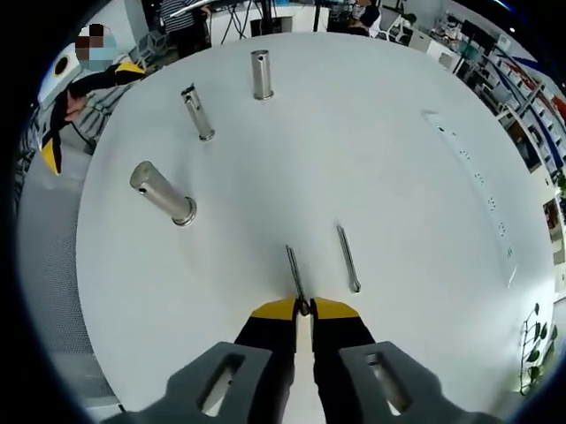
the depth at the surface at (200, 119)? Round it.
Around 15 cm.

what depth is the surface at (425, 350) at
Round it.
Approximately 10 cm.

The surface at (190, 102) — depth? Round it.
12 cm or so.

